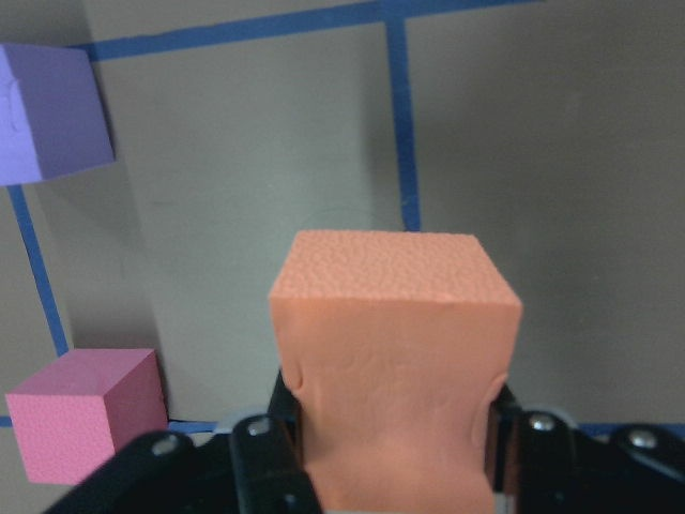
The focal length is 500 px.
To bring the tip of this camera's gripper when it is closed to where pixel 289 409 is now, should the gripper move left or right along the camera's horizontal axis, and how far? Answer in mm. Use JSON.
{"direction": "left", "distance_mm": 26}

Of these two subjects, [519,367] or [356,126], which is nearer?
[356,126]

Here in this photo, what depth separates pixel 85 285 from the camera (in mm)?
320

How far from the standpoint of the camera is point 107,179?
295 millimetres

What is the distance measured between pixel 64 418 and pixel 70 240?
0.11 meters

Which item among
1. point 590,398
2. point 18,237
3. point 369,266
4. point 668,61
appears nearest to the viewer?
point 369,266

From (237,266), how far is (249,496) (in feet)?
0.75

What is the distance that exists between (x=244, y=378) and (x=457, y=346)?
0.756 feet

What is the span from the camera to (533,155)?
0.26 m

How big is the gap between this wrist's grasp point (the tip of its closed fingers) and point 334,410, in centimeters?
3.2

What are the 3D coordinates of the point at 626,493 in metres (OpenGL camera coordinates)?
(0.054, -0.046, -0.097)

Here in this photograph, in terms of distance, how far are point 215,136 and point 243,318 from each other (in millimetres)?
111

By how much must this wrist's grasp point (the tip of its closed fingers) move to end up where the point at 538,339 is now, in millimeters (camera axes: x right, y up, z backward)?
(96, -10, -127)

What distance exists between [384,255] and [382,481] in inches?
2.49

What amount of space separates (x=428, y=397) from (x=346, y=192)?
16.6 centimetres

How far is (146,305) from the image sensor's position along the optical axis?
31.9cm

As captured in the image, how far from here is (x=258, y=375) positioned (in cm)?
32.2

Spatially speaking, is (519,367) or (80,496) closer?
(80,496)

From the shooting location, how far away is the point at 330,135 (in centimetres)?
26.8

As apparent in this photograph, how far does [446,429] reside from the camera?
5.19 inches

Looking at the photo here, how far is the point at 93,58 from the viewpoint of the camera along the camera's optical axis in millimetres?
275

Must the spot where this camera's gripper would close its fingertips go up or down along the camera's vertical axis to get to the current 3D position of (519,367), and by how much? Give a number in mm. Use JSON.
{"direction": "down", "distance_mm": 27}

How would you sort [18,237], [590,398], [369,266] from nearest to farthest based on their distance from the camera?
[369,266] < [590,398] < [18,237]

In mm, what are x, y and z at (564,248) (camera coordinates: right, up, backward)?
(114, 3, -268)

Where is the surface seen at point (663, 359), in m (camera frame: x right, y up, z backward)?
(0.174, -0.058, -0.278)

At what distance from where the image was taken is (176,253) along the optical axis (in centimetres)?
30.4
